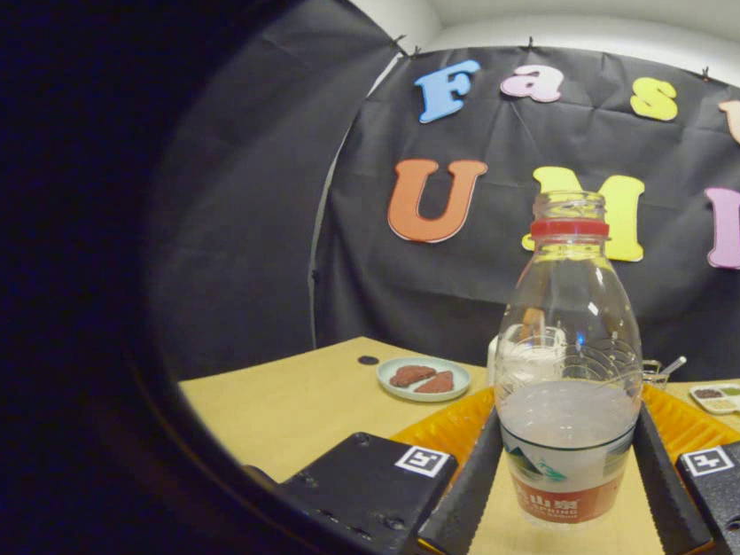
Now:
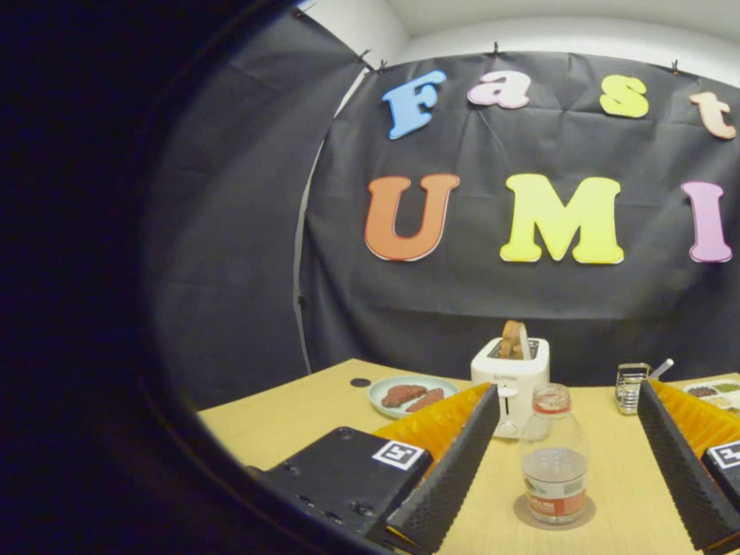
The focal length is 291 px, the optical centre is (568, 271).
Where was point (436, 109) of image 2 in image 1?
[468, 97]
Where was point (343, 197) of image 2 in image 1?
[369, 175]
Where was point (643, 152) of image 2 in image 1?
[669, 155]
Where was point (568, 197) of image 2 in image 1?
[593, 192]
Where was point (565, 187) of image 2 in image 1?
[591, 183]
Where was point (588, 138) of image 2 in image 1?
[616, 137]
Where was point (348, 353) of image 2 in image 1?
[358, 330]
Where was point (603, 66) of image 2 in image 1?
[636, 68]
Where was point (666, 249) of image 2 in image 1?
[684, 252]
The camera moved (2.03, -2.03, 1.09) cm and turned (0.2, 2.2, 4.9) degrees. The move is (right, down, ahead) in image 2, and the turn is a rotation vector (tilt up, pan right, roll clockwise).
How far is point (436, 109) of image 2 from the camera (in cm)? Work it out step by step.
In image 1: (468, 97)
Lens distortion: too large to triangulate
Estimated depth: about 80.3 cm
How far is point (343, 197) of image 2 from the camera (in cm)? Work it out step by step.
In image 1: (369, 175)
Lens distortion: too large to triangulate
Estimated depth: about 72.6 cm
